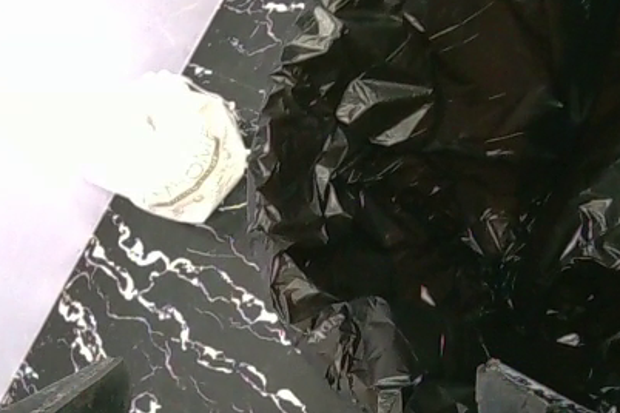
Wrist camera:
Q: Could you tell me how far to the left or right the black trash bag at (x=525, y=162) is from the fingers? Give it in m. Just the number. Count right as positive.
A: +0.135
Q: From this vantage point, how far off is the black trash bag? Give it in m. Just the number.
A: 0.368
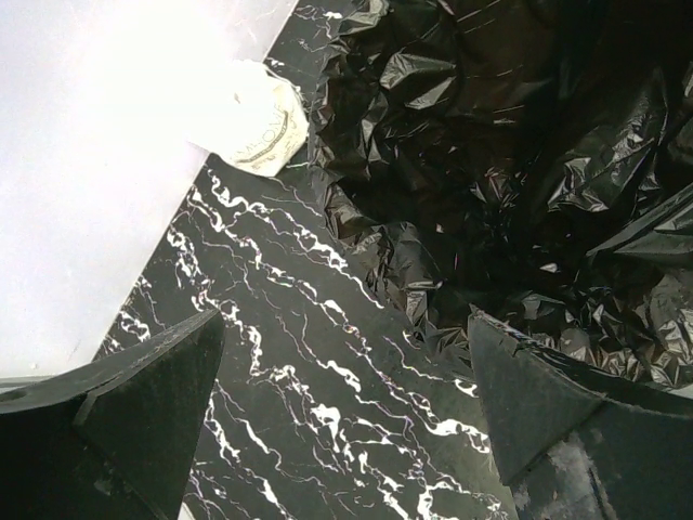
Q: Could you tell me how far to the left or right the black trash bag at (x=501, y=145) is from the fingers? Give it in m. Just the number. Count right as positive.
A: +0.132
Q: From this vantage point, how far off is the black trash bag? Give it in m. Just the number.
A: 0.359
